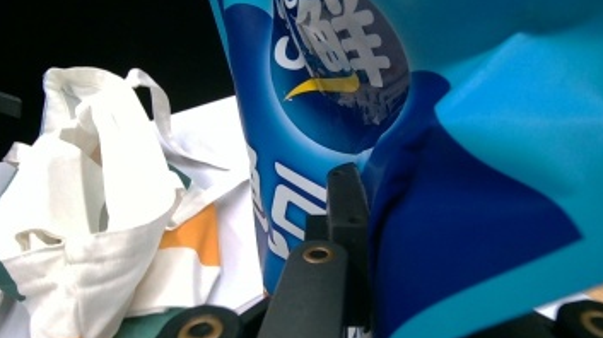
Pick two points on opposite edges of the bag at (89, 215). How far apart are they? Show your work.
Physical size: about 23.6 cm
Edges: (9, 184), (218, 266)
Apparent size = sqrt((218 - 9)^2 + (266 - 184)^2) = 225 px
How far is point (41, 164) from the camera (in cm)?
37.4
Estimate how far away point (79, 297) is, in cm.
26.5
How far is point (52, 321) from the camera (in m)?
0.268
